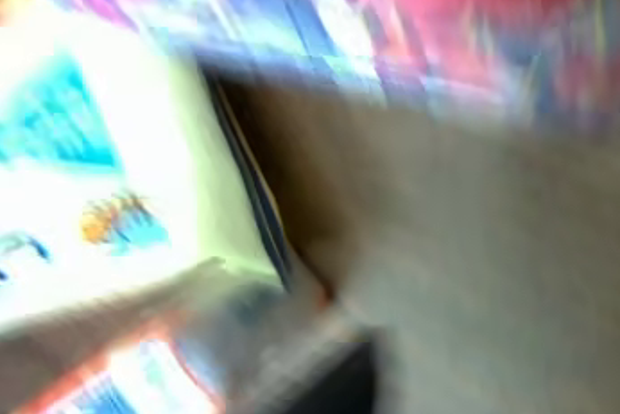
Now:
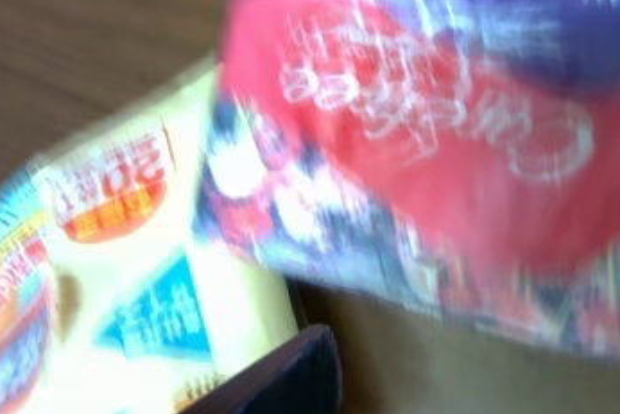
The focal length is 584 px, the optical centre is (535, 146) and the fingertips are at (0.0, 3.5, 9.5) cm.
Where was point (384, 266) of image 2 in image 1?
[300, 26]
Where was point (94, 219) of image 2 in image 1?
out of view
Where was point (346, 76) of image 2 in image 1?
out of view
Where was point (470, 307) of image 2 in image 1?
[415, 72]
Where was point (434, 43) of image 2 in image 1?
out of view
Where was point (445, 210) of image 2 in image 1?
out of view
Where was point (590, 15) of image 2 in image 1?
out of view
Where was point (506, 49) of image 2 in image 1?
out of view
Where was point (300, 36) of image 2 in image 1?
out of view
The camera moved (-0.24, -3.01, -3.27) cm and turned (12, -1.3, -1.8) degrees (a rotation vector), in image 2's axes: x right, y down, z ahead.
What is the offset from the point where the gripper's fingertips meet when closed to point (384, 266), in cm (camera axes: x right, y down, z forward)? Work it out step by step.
In image 1: (300, 26)
Lens distortion: small
Corrected for the turn = (300, 26) rotated by (-12, 1.3, 1.8) degrees = (322, 144)
Parallax in y = 144 - 266 = -122 px
Pixels from centre = 144 - 146 = -2 px
Depth = (focal length * move down - pixels from centre * move ahead) / parallax = (584 * (-3.01) - (-2) * (-3.27)) / (-122) = (-1757.84 - 6.54) / (-122) = -1764.38 / (-122) = 14.5 cm
Right of the camera = (x - centre x) * depth / focal length = (384 - 535) * 14.5 / 584 = -3.7 cm
Down from the camera = (y - centre y) * depth / focal length = (266 - 146) * 14.5 / 584 = 3.0 cm
Offset = (right, down, depth) - fingertips = (-3.7, 3.0, 14.5) - (0.0, 3.5, 9.5) = (-3.7, -0.5, 5.0) cm
If I closed now, would that point be between the fingertips? no
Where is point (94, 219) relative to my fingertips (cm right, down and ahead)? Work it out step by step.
In image 1: out of view, so can't triangulate
Depth by eye ~ 18.8 cm
Right of the camera ~ -14.4 cm
Down from the camera ~ 2.4 cm
Offset = (right, down, depth) - fingertips = (-14.4, 2.4, 18.8) - (0.0, 3.5, 9.5) = (-14.4, -1.1, 9.3) cm
If I closed now, would that point be between the fingertips? no
